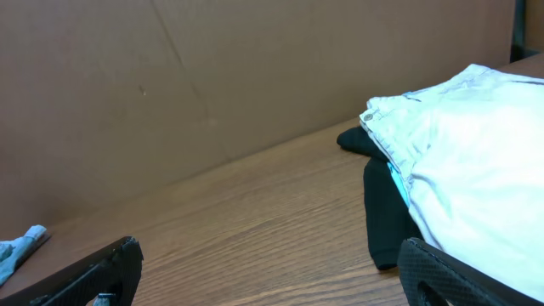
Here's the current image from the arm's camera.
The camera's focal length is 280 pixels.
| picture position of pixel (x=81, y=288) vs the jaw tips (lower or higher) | lower |
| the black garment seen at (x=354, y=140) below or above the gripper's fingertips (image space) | above |
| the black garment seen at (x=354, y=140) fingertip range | 16.9 inches |
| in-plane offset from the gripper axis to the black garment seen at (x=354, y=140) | right: 5.8 inches, then down: 4.5 inches |
